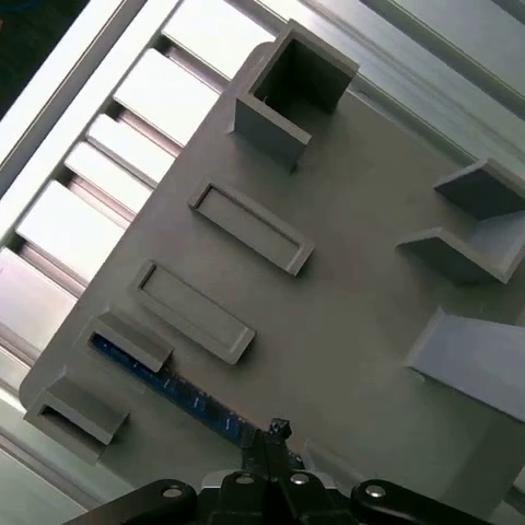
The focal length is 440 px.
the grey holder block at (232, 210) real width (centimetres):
1.8
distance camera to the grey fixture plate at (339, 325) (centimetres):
20.1
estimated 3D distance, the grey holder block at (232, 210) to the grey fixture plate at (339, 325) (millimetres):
72
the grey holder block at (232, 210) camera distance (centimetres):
19.1
